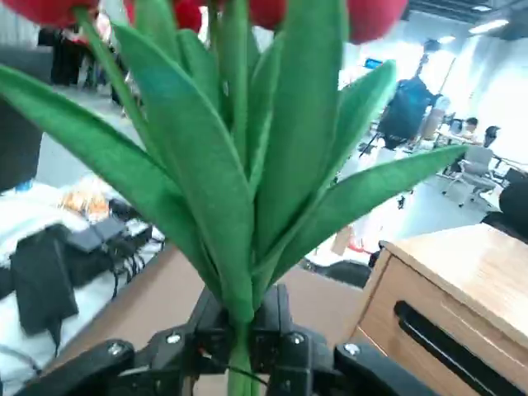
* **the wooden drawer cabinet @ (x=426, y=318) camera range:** 44.1 centimeters.
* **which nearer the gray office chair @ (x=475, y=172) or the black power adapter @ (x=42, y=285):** The black power adapter.
